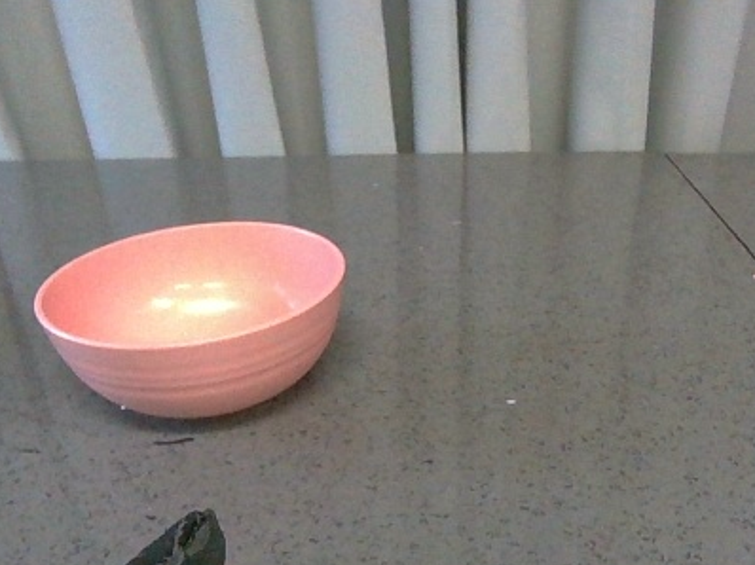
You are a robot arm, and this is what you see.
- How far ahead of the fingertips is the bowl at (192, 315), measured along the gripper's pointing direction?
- 27.8 cm or so.
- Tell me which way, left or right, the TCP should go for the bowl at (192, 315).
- That's left.
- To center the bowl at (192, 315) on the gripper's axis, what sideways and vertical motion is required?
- You'd move 14.2 cm left and 11.1 cm down.
